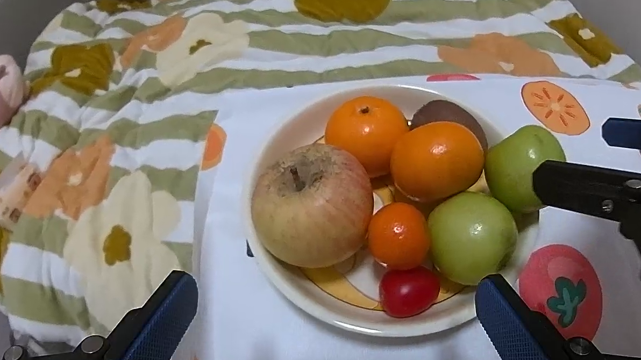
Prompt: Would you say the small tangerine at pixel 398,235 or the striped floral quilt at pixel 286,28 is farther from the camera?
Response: The striped floral quilt is deeper.

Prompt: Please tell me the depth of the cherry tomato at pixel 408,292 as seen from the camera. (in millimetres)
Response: I'd say 170 millimetres.

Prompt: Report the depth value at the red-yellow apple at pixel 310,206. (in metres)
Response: That's 0.165 metres.

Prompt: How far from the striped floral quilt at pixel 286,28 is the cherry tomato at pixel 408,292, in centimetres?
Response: ~72.6 centimetres

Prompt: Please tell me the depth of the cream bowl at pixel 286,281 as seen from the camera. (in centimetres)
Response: Depth: 17.6 centimetres.

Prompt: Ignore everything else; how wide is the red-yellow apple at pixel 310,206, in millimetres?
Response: roughly 67 millimetres

